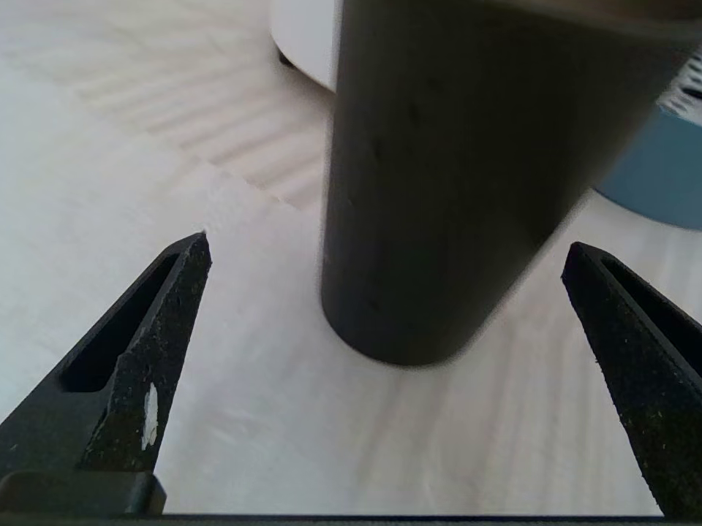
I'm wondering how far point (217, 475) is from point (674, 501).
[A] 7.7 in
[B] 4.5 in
[B] 4.5 in
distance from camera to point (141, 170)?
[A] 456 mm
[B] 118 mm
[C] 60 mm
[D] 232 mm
[D] 232 mm
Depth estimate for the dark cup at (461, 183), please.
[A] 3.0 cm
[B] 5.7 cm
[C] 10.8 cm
[C] 10.8 cm
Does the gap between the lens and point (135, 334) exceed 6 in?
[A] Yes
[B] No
[B] No
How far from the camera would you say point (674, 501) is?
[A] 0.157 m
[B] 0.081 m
[B] 0.081 m
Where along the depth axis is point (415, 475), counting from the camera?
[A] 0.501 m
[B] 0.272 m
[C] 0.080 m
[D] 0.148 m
[D] 0.148 m
